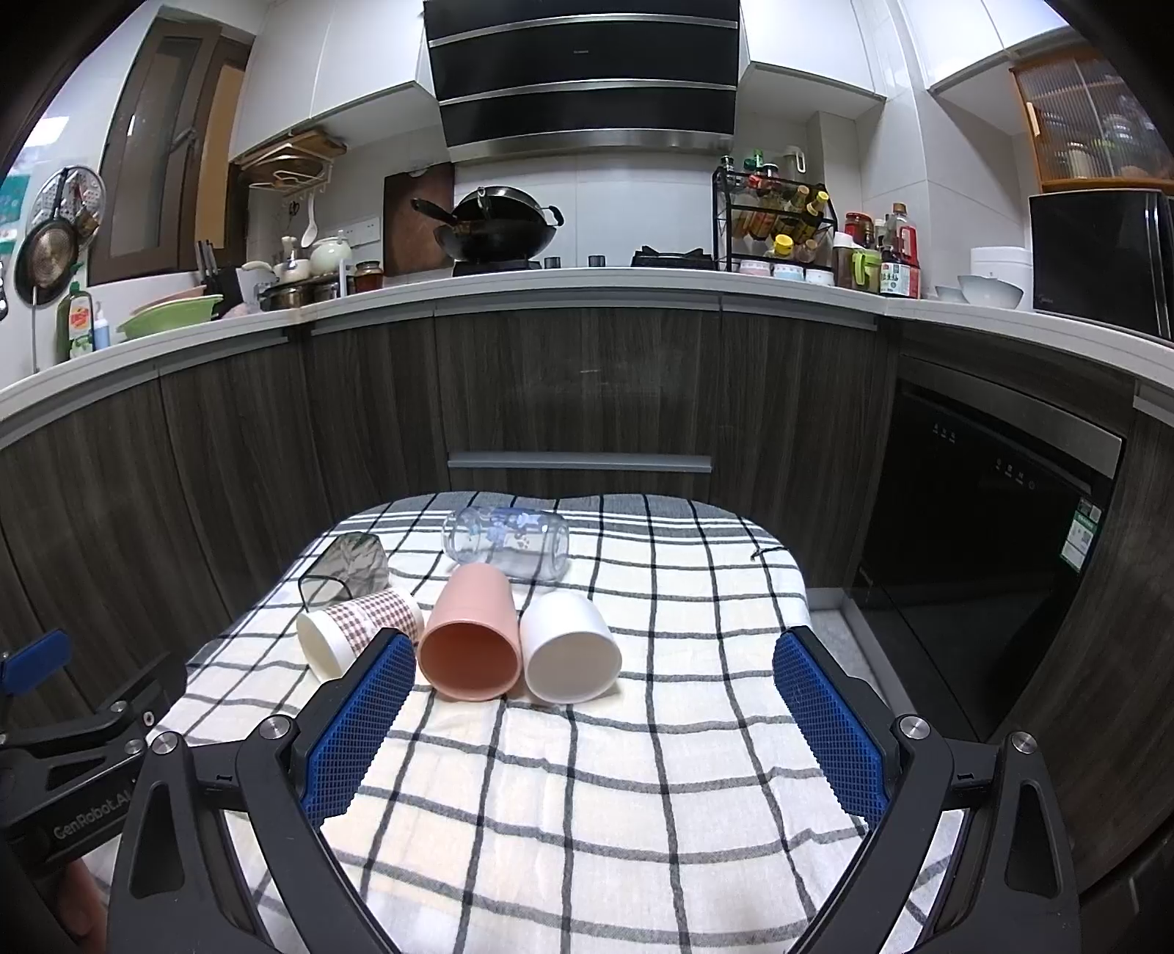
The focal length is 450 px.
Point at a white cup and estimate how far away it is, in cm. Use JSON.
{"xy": [572, 660], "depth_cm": 29.3}
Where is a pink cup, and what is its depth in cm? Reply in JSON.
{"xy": [470, 647], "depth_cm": 32.3}
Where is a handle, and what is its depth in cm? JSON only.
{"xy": [422, 207], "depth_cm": 75.5}
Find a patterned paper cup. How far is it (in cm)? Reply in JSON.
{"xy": [332, 634], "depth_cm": 27.2}
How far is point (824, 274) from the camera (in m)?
0.963
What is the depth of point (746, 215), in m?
1.033
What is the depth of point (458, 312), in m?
0.845
